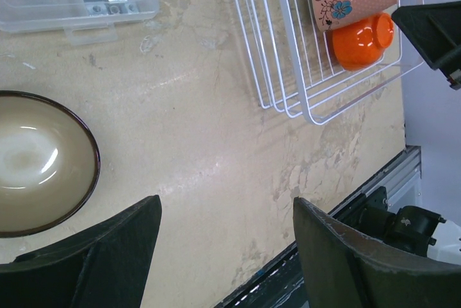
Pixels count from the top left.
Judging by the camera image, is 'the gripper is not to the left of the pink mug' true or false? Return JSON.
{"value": "false"}
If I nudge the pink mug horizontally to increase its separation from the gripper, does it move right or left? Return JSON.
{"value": "right"}
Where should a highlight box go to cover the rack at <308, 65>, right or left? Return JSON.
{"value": "right"}
